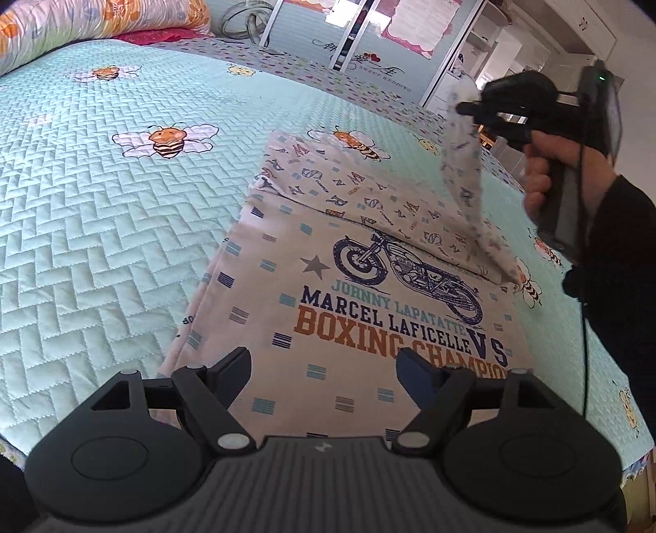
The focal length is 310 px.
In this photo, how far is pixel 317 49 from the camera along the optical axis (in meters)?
1.896

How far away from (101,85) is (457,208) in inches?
28.27

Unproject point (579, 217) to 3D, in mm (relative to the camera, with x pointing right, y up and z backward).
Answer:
(210, 50, -180)

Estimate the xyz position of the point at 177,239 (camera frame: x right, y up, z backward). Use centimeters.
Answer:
(-11.6, 3.1, -22.4)

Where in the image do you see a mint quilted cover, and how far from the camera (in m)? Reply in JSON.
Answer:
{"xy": [103, 230], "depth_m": 0.201}

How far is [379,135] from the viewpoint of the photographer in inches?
26.06

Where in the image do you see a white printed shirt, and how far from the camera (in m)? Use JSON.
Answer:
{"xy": [369, 312], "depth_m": 0.248}

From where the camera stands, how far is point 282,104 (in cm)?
56.8

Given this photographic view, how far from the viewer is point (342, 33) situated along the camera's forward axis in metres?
1.775

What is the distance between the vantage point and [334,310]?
0.772 feet

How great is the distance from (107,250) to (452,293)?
0.334m

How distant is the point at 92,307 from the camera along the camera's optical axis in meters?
0.156

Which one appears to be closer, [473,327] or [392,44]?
[473,327]

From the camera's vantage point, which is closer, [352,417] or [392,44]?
[352,417]

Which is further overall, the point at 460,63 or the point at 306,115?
the point at 460,63

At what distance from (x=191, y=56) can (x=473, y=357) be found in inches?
39.41

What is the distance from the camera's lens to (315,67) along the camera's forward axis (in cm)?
114.5

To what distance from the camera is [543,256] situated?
603 millimetres

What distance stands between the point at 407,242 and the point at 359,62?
2.290m
